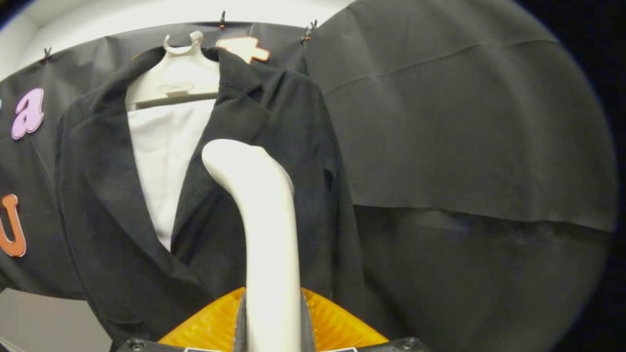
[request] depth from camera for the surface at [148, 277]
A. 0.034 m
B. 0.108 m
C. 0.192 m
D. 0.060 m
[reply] C.
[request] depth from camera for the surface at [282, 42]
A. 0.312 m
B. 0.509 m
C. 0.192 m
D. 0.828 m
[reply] D.
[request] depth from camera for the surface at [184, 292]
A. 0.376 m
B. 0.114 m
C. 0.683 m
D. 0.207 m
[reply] D.
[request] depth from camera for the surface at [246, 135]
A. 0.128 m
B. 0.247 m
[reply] B.
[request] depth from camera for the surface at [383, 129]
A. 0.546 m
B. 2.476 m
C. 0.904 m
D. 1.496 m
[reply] A.
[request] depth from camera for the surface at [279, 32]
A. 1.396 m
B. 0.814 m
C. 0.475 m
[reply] B.
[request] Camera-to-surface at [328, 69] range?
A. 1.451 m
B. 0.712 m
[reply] B.
